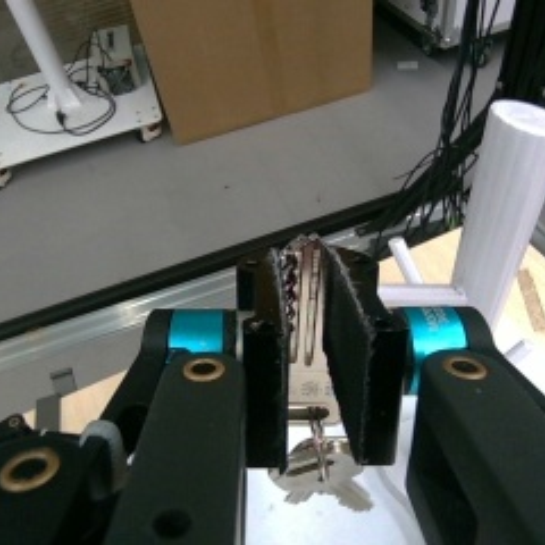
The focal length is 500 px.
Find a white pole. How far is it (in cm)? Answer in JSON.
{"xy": [527, 132], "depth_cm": 11.4}
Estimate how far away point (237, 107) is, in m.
1.752
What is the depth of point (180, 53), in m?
1.572
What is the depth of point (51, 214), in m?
1.638
